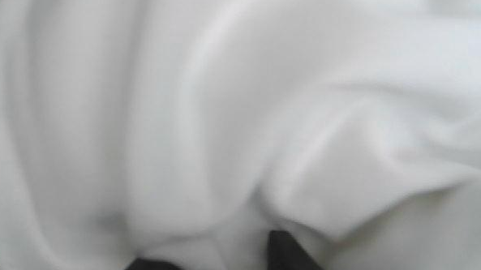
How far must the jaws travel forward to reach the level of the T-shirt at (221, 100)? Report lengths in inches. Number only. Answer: 0.2
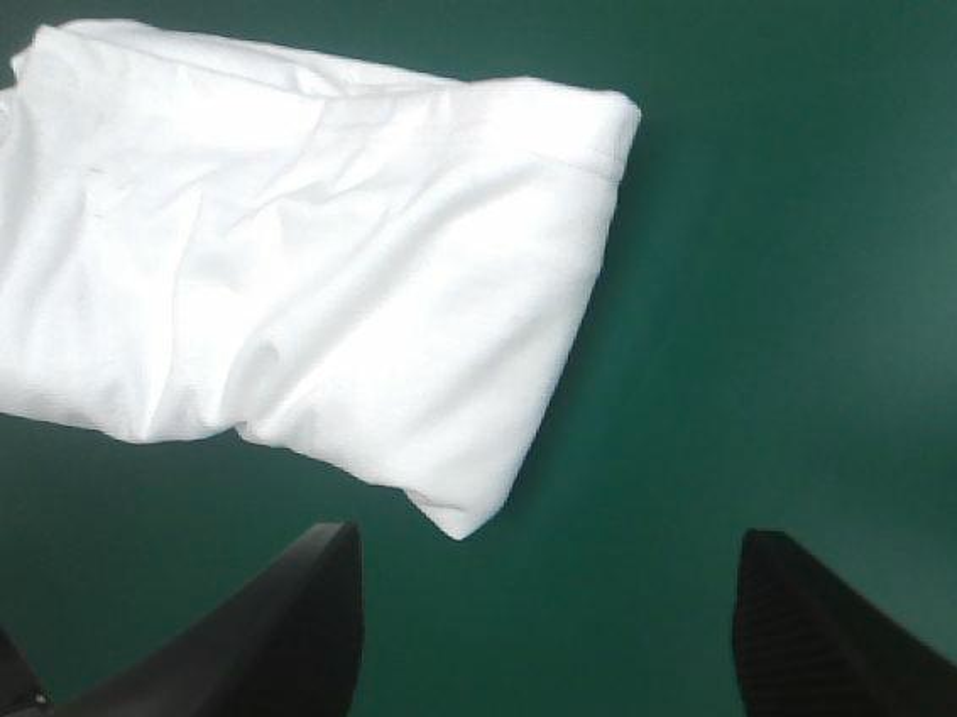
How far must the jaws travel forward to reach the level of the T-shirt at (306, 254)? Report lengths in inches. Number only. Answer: 6.5
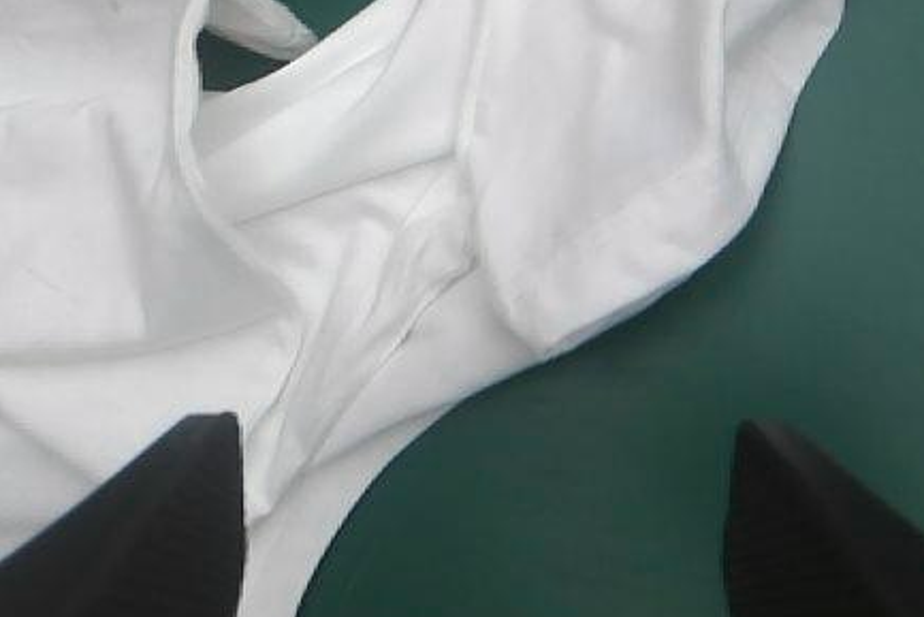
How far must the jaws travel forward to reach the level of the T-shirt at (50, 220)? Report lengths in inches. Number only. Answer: 8.4
